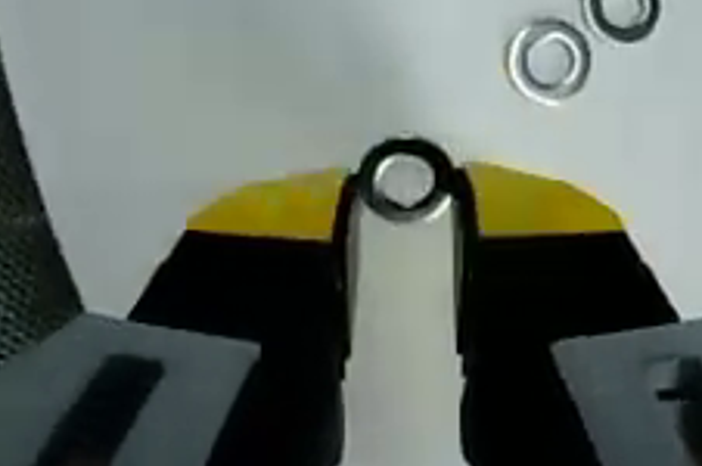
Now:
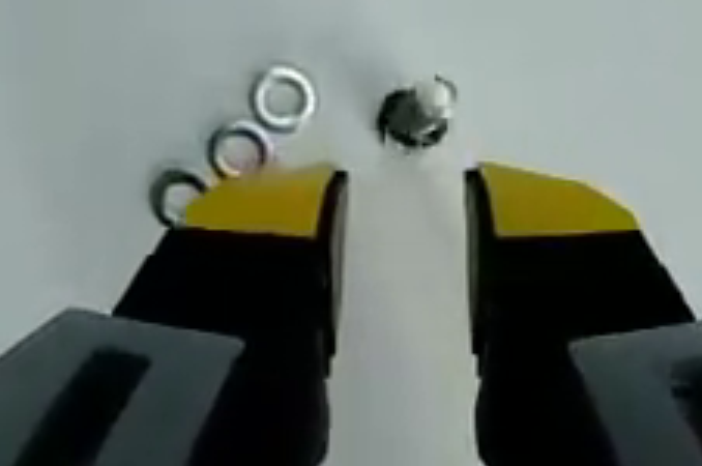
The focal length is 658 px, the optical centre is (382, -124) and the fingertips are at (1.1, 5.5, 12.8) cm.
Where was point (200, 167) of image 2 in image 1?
[577, 14]
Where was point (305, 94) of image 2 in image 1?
out of view
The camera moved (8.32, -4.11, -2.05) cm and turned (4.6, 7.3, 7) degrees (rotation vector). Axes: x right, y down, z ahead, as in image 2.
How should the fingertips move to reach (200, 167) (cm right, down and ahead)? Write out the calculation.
In image 1: (577, 14)
Lens distortion: too large to triangulate
Depth ≈ 16.8 cm
Right of the camera ≈ -5.2 cm
Down from the camera ≈ 8.3 cm
From the fingertips = (right, down, depth) − fingertips = (-5.2, 8.3, 16.8) − (1.1, 5.5, 12.8) = (-6.3, 2.8, 4.0) cm
Between the fingers? no
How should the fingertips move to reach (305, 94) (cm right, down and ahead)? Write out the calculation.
In image 1: out of view, so can't triangulate
Depth ≈ 18.0 cm
Right of the camera ≈ -2.2 cm
Down from the camera ≈ 6.3 cm
From the fingertips = (right, down, depth) − fingertips = (-2.2, 6.3, 18.0) − (1.1, 5.5, 12.8) = (-3.3, 0.8, 5.2) cm
Between the fingers? no
